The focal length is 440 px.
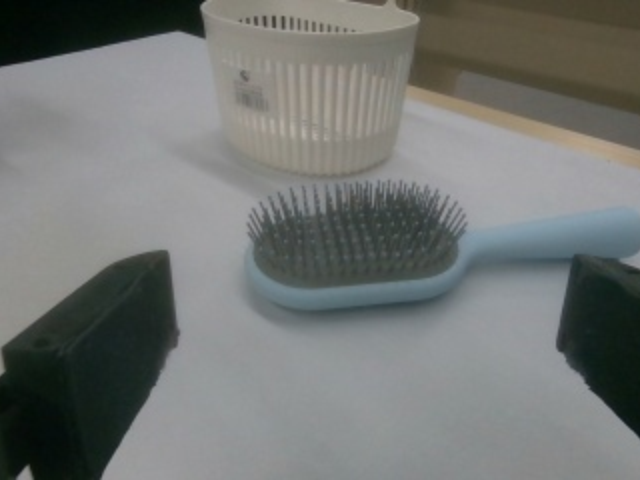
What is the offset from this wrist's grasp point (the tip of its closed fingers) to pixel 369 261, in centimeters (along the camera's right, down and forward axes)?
(1.3, 0.4, 9.7)

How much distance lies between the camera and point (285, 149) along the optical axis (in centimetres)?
31.2

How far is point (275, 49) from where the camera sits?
26.7 centimetres

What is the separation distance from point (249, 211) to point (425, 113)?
23.7cm

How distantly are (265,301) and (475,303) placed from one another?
10.8cm

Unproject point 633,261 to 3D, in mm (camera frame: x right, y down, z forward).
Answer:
(184, 12, 252)

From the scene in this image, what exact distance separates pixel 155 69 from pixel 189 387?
452 mm

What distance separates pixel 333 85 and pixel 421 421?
0.671ft

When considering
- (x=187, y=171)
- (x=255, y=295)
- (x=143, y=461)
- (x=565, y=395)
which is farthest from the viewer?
(x=187, y=171)

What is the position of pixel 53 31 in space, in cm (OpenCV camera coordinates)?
(-43.4, -34.0, 70.5)

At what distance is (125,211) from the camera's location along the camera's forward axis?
0.936 ft

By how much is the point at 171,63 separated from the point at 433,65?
4.873ft

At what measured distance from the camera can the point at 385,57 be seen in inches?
11.05

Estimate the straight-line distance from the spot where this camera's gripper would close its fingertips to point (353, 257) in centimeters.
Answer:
10.0

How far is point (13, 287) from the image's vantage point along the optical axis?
0.226 m

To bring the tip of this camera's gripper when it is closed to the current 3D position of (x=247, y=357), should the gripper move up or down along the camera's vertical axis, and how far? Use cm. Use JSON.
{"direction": "down", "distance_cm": 4.6}

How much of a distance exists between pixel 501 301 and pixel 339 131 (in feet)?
0.508

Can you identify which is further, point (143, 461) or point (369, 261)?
point (369, 261)

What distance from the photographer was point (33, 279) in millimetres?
231

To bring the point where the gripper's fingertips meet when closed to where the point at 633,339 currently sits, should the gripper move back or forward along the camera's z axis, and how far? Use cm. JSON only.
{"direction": "back", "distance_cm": 4.1}

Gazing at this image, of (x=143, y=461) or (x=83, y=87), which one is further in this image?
(x=83, y=87)

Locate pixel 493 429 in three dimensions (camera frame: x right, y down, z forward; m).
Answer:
(0.068, 0.074, 0.168)

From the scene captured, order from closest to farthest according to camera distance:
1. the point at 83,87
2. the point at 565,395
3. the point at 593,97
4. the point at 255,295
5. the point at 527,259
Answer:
the point at 565,395 < the point at 255,295 < the point at 527,259 < the point at 83,87 < the point at 593,97

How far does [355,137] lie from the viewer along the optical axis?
0.309 metres

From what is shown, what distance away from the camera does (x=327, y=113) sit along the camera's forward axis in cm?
29.1

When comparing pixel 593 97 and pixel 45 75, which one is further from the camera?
pixel 593 97

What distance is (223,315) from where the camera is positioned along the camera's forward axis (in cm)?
21.5
